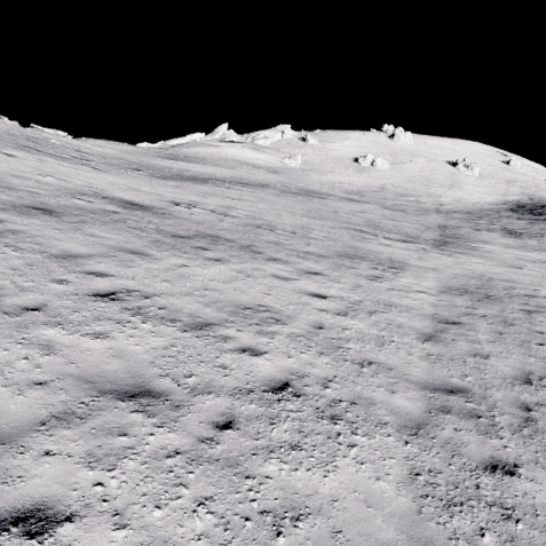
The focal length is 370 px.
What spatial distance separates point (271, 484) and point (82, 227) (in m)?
9.76

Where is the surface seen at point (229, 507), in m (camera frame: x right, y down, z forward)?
(-0.46, 2.43, 3.97)

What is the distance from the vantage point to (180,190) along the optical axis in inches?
842

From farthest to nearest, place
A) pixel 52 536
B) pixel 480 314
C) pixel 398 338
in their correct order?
pixel 480 314 > pixel 398 338 > pixel 52 536

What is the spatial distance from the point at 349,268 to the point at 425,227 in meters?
20.3

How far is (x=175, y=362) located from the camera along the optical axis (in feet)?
20.1

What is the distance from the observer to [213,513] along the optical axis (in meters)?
3.86

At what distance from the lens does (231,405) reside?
5474mm

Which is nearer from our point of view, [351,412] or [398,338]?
[351,412]

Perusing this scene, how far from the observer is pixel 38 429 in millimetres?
4241

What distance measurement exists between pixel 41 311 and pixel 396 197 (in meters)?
64.8

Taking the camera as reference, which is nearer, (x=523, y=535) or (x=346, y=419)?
(x=523, y=535)

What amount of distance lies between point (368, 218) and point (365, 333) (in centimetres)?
2168

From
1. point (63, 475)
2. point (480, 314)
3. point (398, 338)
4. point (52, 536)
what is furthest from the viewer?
point (480, 314)

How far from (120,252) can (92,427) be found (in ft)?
20.9

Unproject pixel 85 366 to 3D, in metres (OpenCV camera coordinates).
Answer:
(-2.82, 1.39, 5.45)

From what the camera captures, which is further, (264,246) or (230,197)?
(230,197)

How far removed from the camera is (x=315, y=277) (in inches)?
477

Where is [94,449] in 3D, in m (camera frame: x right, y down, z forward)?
(-2.03, 1.98, 4.20)

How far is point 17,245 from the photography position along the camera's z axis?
28.6ft

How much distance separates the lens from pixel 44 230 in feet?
32.9

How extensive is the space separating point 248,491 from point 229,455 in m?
0.52

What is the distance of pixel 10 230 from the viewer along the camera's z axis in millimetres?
9435
